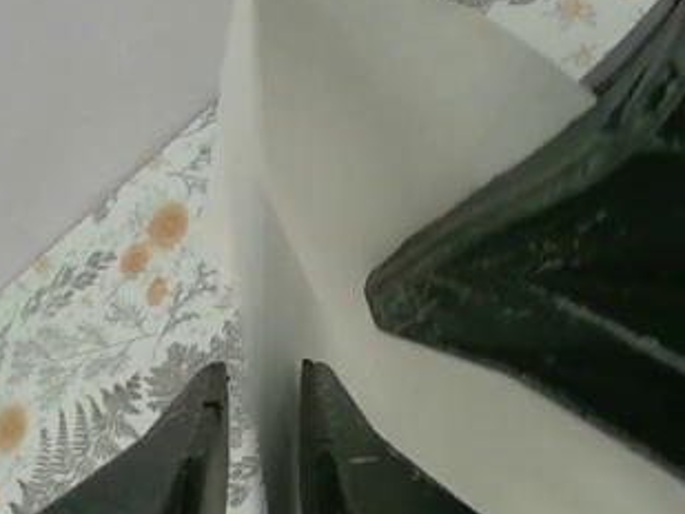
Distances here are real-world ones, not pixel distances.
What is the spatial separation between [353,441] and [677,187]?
1.94 inches

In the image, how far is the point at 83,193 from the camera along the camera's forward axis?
718mm

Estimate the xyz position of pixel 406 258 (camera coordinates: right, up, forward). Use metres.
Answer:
(0.010, 0.000, 0.147)

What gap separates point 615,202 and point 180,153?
0.623m

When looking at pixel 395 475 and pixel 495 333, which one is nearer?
pixel 395 475

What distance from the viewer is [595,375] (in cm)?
13.7

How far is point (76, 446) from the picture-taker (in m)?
0.659

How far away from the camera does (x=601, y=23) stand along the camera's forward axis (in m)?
0.579

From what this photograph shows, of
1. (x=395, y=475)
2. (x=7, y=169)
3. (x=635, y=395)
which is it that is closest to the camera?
(x=395, y=475)

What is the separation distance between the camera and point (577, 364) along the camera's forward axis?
138mm

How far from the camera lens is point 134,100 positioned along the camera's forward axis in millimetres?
673

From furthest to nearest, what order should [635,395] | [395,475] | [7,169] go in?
1. [7,169]
2. [635,395]
3. [395,475]

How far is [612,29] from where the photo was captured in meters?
0.573

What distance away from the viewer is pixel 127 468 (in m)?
0.096

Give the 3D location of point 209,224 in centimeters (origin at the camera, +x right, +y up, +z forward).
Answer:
(-10.4, 2.5, 67.1)

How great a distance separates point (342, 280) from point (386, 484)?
0.068m

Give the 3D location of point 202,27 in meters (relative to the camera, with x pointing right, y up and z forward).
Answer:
(-0.106, 0.173, 0.653)

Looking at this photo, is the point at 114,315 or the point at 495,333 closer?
the point at 495,333

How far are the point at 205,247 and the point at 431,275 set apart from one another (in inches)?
21.06

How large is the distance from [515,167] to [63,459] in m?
0.606

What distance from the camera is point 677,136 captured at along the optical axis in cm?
10.2
